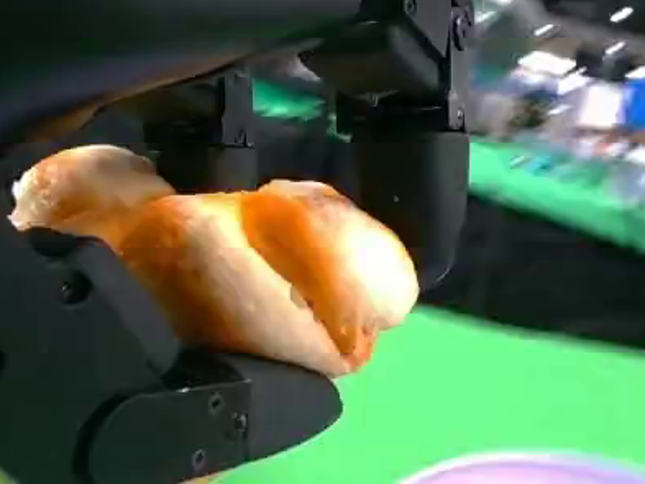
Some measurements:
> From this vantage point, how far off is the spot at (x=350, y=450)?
28.6 centimeters
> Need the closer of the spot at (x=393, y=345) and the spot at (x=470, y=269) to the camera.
The spot at (x=393, y=345)
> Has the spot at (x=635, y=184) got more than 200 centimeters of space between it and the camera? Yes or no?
No
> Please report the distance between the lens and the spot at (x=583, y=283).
78.4 centimeters
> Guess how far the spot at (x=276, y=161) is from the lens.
73.9 centimeters
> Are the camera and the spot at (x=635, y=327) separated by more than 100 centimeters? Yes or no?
No
